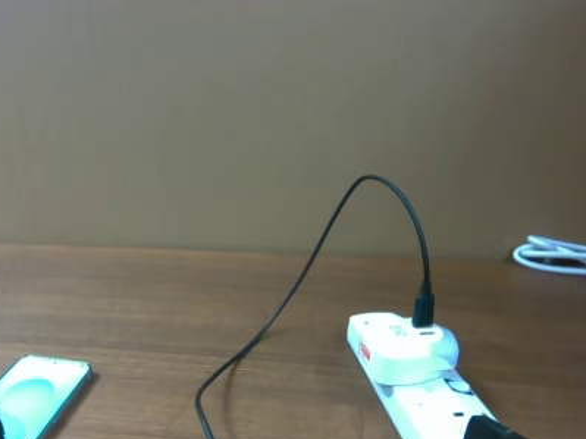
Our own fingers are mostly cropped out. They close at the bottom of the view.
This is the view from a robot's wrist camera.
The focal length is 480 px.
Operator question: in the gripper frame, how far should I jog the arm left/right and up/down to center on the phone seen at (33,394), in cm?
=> left by 15.8 cm, then down by 17.9 cm
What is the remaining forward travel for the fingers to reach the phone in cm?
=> 22.5 cm
